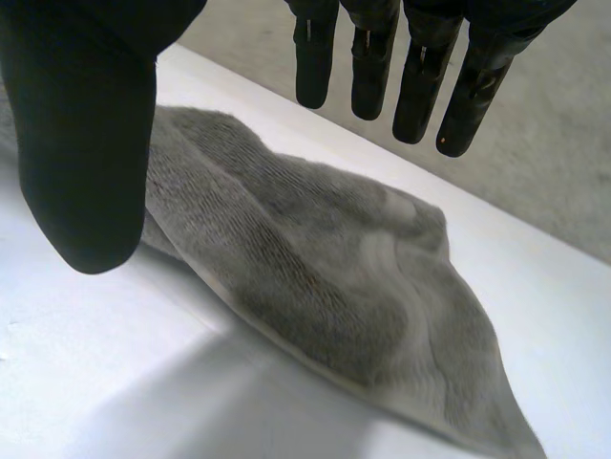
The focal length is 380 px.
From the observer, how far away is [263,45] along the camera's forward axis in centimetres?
74.2

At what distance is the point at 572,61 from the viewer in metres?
0.514

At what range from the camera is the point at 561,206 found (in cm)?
57.1

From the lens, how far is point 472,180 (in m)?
0.623

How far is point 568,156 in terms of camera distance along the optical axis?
0.548m

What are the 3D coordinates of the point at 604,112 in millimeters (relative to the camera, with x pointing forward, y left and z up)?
(513, -417, 157)

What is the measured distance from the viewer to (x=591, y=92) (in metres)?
0.514

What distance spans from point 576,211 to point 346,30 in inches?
18.70

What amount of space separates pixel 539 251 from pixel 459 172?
0.578ft

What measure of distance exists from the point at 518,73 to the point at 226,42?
554 millimetres

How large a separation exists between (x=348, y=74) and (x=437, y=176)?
0.241m

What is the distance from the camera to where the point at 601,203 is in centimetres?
54.5

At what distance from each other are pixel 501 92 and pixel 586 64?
10.4 cm

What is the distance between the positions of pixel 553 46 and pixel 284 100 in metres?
0.437

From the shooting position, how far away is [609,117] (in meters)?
0.512

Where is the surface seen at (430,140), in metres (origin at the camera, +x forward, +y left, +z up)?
(0.638, -0.218, 0.147)

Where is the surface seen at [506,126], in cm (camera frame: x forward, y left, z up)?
(57.6, -31.5, 15.3)

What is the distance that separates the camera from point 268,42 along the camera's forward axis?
734 millimetres
